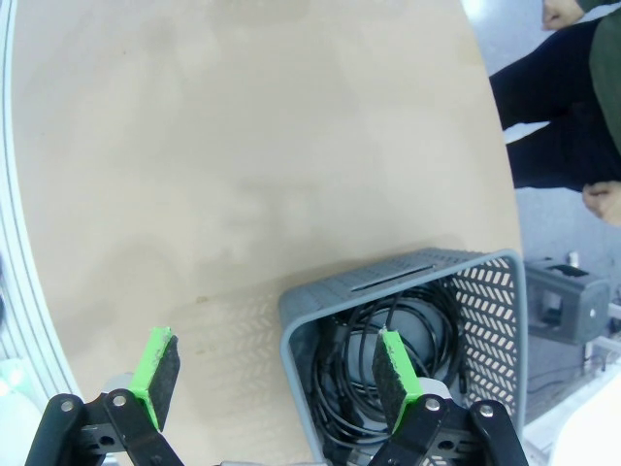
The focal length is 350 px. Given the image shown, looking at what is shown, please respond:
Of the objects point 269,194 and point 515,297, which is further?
point 269,194

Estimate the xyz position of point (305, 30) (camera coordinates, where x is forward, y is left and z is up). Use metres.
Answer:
(0.346, 0.006, 0.235)

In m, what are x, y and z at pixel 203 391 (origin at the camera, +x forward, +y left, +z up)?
(0.362, 0.120, -0.169)

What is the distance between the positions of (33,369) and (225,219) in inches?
12.29

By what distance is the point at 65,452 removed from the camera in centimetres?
6.4

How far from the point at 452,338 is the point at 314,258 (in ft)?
0.643

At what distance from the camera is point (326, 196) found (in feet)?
1.207

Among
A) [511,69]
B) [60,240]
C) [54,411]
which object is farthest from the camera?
[511,69]

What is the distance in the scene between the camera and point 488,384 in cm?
35.5

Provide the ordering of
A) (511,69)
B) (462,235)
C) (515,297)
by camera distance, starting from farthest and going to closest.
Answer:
(511,69) → (462,235) → (515,297)

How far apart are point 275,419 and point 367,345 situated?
5.54 inches

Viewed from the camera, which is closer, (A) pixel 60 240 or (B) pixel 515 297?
(B) pixel 515 297

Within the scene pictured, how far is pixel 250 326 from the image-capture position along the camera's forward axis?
1.199ft

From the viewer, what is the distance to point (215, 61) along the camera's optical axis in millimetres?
333

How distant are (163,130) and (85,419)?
314 millimetres

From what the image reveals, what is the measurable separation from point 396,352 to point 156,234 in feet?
0.960

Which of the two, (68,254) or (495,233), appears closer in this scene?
(68,254)

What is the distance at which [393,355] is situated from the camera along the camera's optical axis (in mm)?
119

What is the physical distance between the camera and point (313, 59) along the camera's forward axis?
0.352 metres

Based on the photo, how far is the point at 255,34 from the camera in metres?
0.338

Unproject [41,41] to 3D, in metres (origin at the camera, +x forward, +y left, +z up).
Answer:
(0.288, 0.328, 0.244)

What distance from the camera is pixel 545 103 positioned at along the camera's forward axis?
24.12 inches

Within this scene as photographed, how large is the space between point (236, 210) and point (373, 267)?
0.153m
